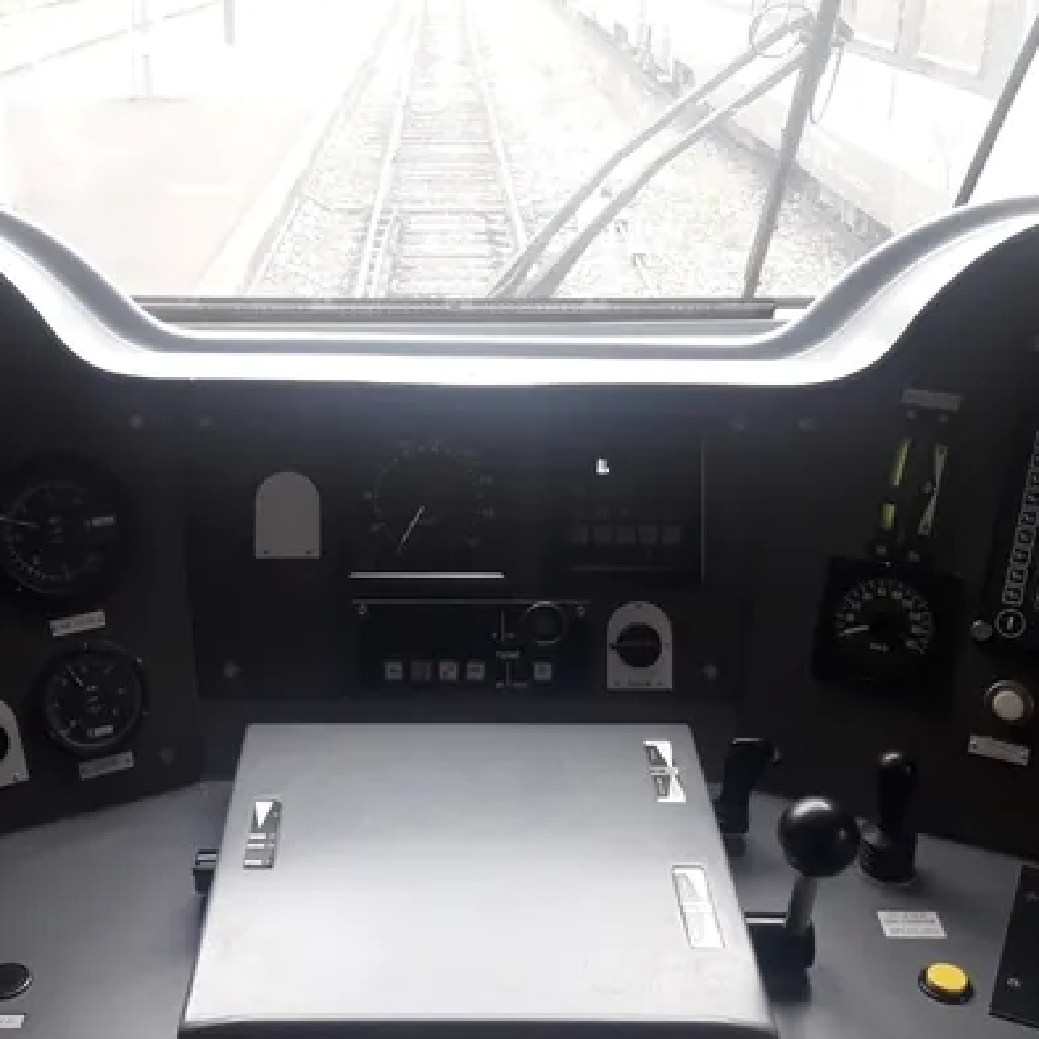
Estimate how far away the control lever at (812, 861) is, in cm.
131.2
